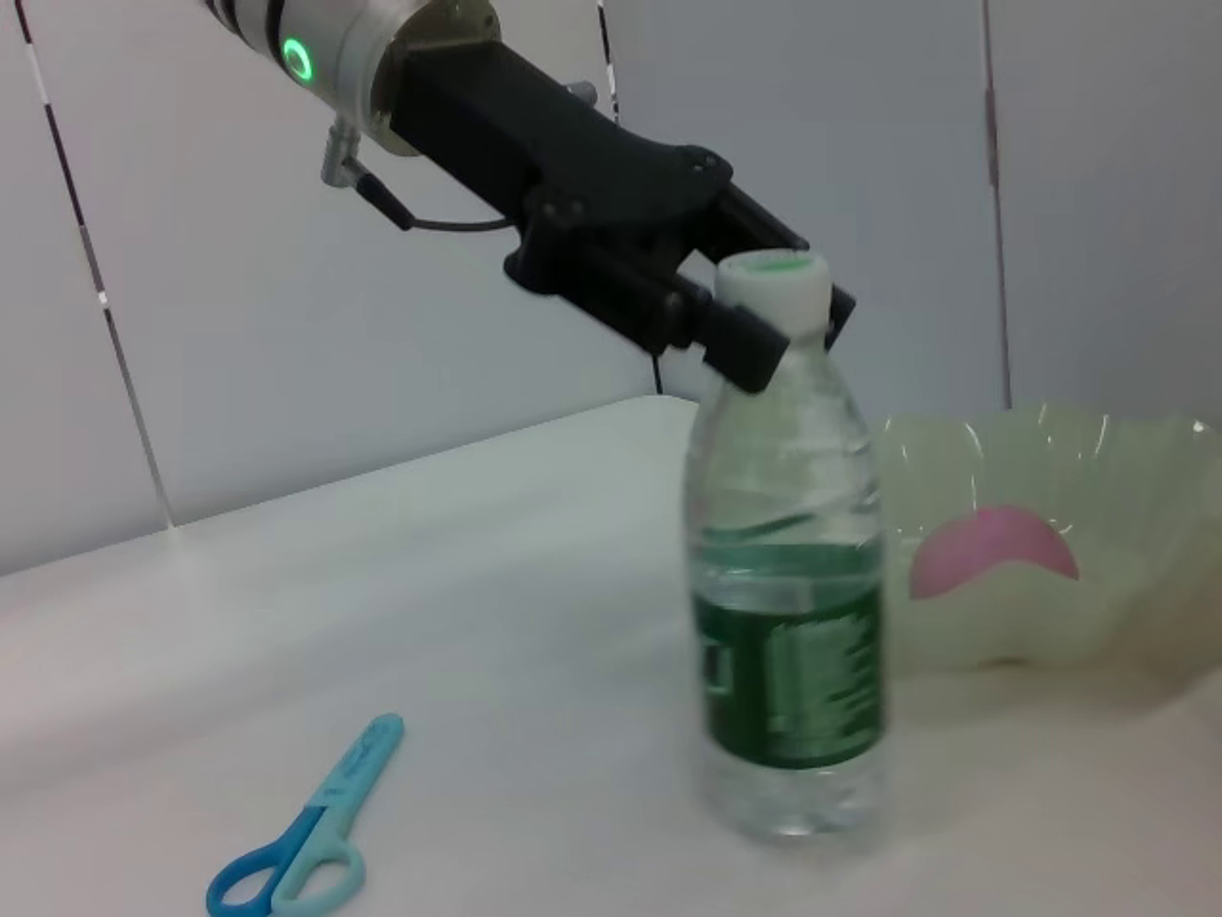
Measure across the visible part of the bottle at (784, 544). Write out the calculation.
Real span: about 18.4 cm
Edges: (769, 252), (800, 837)
Apparent span = sqrt((800 - 769)^2 + (837 - 252)^2) = 586 px
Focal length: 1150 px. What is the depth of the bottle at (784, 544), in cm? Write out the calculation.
Distance from the camera = focal length * real span / apparent span = 1150 * 18.4 / 586 = 36.1 cm
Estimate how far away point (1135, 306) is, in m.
0.539
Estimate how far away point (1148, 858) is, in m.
0.339
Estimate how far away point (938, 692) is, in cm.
44.4
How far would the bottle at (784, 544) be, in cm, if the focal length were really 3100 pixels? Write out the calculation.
Distance from the camera = focal length * real span / apparent span = 3100 * 18.4 / 586 = 97.3 cm
